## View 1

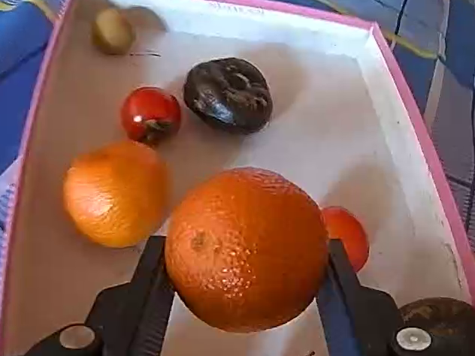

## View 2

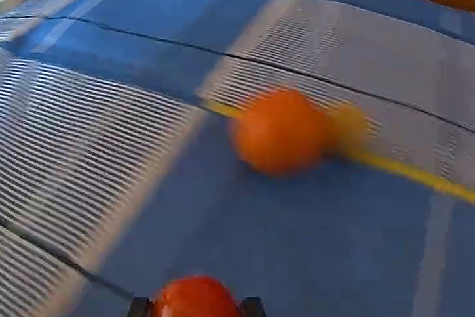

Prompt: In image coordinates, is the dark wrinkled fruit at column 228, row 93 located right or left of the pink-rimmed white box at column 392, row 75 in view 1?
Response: Left.

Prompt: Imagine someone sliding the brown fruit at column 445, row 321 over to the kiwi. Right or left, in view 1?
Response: Left.

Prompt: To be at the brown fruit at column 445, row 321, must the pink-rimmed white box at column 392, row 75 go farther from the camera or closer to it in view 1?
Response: Closer.

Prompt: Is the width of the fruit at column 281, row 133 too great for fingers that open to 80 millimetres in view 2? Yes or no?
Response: No.

